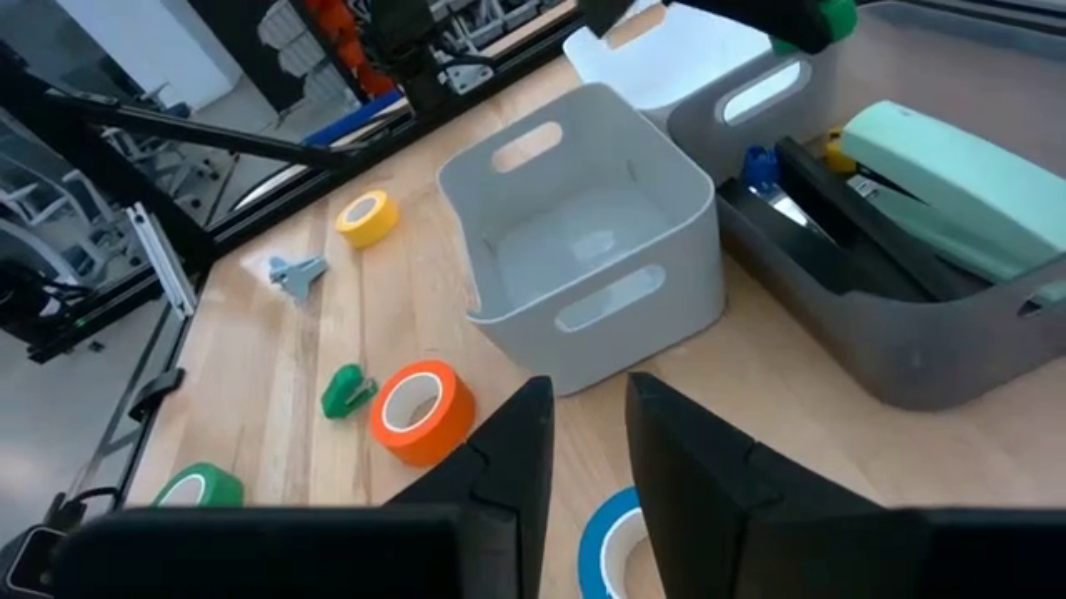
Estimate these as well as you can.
Query: If someone behind the camera can't find the blue tape roll at pixel [617, 529], should I say check to the left or right of the orange-red tape roll at pixel [420, 441]?
Result: right
Query: After mirroring the image horizontally, which of the two has the smaller x coordinate, the yellow tape at pixel [368, 218] or the blue tape roll at pixel [617, 529]?
Result: the blue tape roll
Query: Pulled directly away from the camera, would the yellow tape at pixel [368, 218] lead the way ahead of the blue tape roll at pixel [617, 529]?
Result: yes
Query: If you crop this photo a little at a time from the bottom edge, which of the yellow tape at pixel [368, 218] or the blue tape roll at pixel [617, 529] gets cut off first?
Result: the blue tape roll
